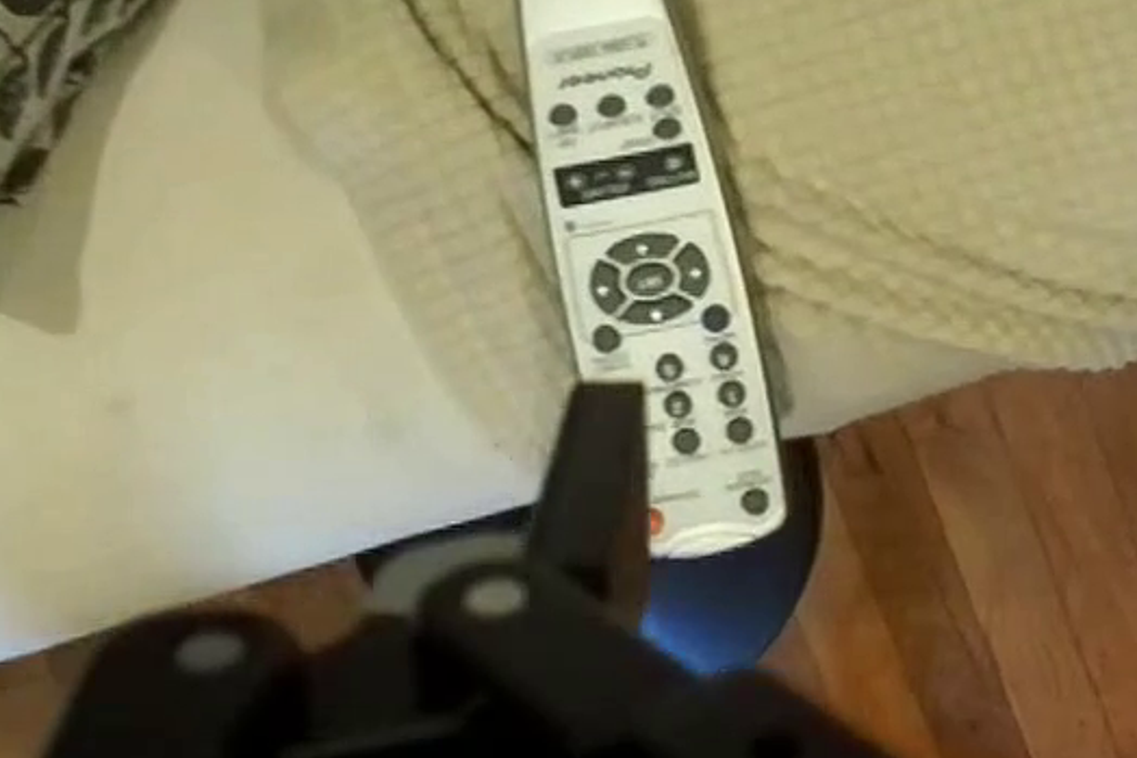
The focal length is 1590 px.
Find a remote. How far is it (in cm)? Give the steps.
Location: (626, 153)
Opposite edges: (554, 257), (729, 216)
Span in pixels = √((729 - 554)² + (257 - 216)²) = 180 px
True span ≈ 4.5 cm
Distance from the camera = focal length × true span / span in pixels = 1590 × 4.5 / 180 = 39.8 cm
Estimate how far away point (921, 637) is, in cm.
115.1
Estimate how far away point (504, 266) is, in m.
0.414
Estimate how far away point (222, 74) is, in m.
0.436
